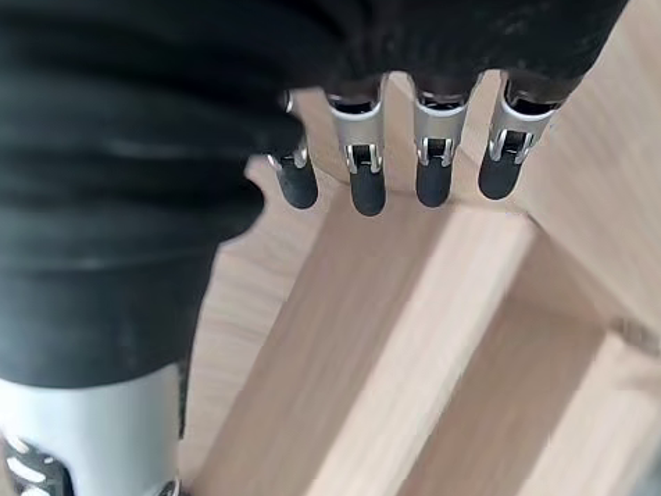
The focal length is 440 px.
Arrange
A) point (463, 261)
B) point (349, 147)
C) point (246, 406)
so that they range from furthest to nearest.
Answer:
point (246, 406) → point (463, 261) → point (349, 147)

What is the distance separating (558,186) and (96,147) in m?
0.270

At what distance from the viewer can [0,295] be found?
2.38 inches

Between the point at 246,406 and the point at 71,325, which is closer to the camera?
the point at 71,325

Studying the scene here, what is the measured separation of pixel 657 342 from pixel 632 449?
0.452 ft

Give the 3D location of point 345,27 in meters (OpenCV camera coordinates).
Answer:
(0.002, -0.030, 0.065)

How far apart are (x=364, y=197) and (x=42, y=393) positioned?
0.124 m

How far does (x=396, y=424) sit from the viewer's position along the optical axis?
327 mm

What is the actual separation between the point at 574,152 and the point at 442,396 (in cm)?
18.0

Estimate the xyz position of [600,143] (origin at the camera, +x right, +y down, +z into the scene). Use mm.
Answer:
(134, -51, 220)

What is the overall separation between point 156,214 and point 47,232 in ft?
0.042

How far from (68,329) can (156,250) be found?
0.65 inches

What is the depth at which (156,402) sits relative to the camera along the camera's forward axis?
73 millimetres

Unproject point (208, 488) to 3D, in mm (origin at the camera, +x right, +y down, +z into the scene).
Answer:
(-152, 300, 525)

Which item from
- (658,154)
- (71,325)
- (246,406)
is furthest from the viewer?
(246,406)

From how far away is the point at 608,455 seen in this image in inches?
19.47

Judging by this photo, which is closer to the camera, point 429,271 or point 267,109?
point 267,109

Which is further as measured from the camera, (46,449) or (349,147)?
(349,147)

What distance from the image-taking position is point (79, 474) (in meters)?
0.069

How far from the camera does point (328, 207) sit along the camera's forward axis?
0.562m

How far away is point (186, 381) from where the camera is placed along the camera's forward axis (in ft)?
0.265

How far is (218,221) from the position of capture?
66 millimetres

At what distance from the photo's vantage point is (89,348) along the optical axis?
0.064m
